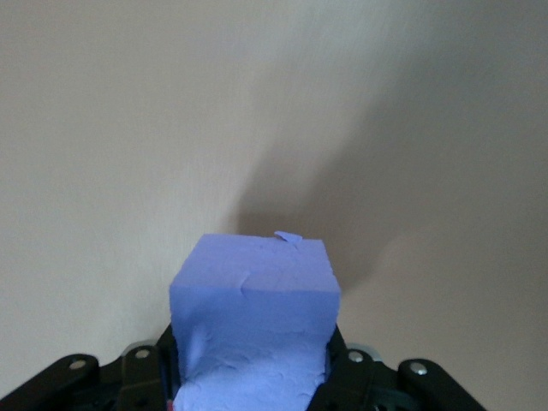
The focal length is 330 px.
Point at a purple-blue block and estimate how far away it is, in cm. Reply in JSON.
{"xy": [255, 300], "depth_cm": 11.8}
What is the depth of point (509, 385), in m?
0.21
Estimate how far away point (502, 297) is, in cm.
20.6
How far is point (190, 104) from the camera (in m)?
0.20
